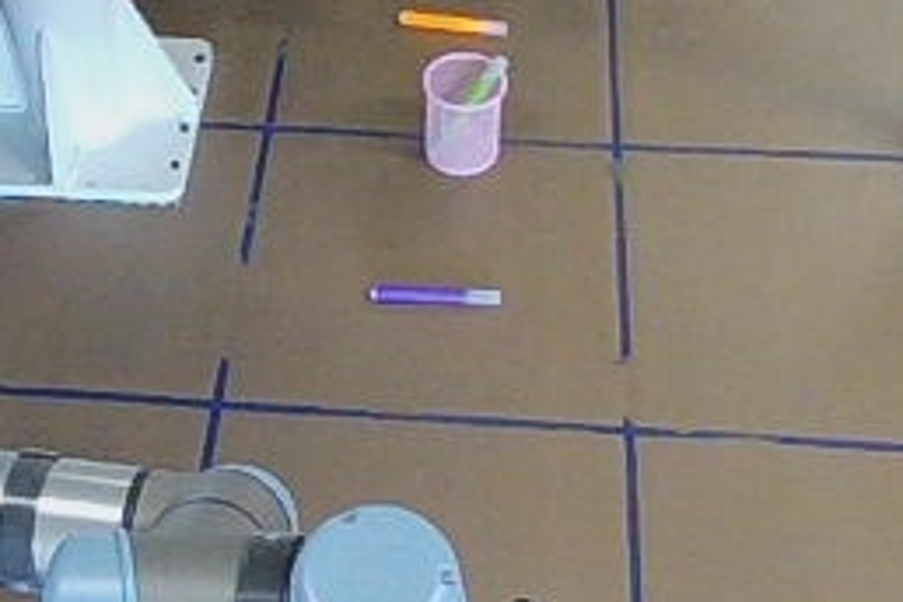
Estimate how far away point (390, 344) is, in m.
1.298
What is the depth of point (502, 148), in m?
1.458
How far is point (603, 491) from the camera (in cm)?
119.9
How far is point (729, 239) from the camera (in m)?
1.389
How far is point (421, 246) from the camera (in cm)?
138.2
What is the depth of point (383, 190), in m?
1.430
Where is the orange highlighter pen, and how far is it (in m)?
(425, 19), 1.587 m
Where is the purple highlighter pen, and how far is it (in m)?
(446, 295), 1.330 m
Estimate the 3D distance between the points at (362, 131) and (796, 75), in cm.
52.9
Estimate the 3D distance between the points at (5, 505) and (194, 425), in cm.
53.0
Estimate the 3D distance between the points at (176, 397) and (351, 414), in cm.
17.2
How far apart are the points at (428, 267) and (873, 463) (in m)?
0.482
